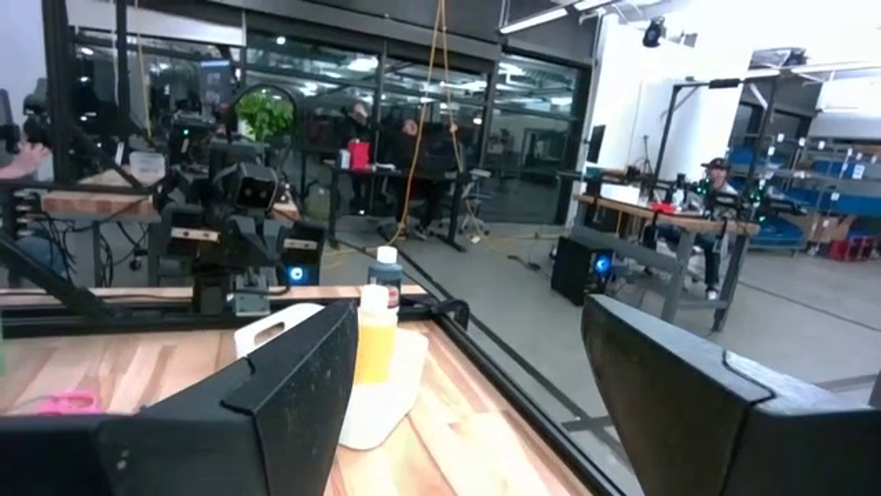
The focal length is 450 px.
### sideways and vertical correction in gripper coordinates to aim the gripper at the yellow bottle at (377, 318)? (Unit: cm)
The in-plane displacement from the gripper axis to the yellow bottle at (377, 318) amounts to 7.1cm to the left and 16.2cm down.

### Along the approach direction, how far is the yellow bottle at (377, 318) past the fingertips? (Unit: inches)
Only counting the approach direction, the yellow bottle at (377, 318) is forward of the fingertip plane by 11.4in.

